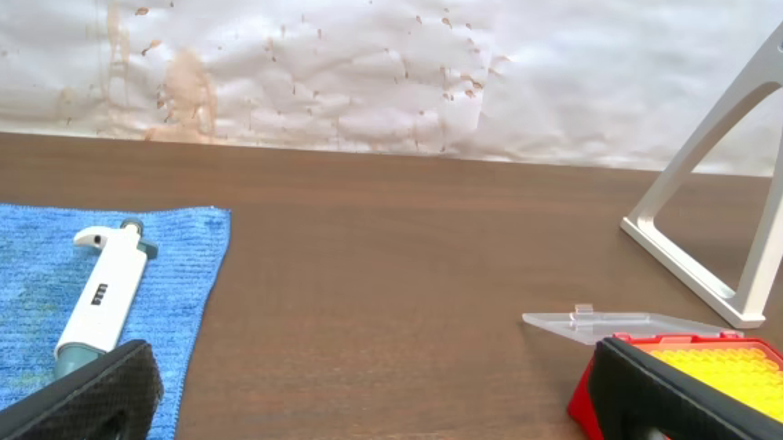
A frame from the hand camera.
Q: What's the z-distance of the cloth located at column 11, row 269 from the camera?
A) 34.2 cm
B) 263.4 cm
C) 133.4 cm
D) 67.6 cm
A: A
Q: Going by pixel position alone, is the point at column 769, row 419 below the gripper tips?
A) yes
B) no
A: A
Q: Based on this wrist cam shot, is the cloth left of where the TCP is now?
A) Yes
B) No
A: A
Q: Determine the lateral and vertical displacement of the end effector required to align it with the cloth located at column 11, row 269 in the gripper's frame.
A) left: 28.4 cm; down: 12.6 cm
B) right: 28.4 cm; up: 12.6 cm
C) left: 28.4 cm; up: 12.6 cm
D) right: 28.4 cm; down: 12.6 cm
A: A
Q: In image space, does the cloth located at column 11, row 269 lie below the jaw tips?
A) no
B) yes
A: A
